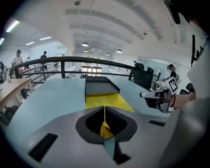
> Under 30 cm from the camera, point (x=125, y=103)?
yes
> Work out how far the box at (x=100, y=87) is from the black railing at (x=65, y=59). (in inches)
27.2 in
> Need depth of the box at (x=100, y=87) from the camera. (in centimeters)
32.6 cm
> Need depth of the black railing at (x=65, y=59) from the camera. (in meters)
0.562 m
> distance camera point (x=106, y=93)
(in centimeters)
28.7 cm
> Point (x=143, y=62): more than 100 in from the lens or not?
yes
